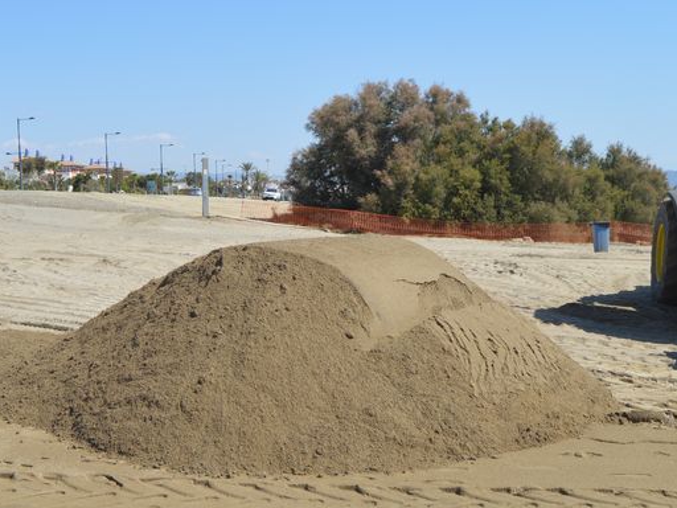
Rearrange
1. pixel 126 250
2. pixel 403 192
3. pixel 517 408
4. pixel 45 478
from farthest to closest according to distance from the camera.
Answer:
1. pixel 403 192
2. pixel 126 250
3. pixel 517 408
4. pixel 45 478

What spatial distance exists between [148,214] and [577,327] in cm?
1641

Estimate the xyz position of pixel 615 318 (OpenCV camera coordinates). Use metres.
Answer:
(3.05, 0.72, 12.32)

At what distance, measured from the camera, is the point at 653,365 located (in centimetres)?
940

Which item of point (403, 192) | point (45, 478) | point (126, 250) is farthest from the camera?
point (403, 192)

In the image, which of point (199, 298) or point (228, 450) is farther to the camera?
point (199, 298)

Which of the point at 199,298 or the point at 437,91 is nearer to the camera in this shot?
the point at 199,298

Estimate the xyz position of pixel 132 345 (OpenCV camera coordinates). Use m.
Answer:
(-1.38, 0.62, 7.21)

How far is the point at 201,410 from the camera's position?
20.8ft

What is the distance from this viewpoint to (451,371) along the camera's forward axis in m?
6.87

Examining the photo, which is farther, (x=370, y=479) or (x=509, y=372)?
(x=509, y=372)

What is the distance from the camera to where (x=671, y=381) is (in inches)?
346

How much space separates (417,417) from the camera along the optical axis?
6496 millimetres

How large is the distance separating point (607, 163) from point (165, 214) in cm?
1676

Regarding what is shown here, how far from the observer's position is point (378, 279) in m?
7.45

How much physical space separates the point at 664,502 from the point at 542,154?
86.8ft

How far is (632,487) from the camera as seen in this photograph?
588 cm

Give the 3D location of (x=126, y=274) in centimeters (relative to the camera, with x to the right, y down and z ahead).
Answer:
(-292, 28, 1480)

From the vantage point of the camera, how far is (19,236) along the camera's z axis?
1869 centimetres

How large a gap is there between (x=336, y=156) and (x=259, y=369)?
31014 millimetres

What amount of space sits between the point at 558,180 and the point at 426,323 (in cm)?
2532

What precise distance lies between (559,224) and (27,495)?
2449 centimetres

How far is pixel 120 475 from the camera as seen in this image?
5.82 m
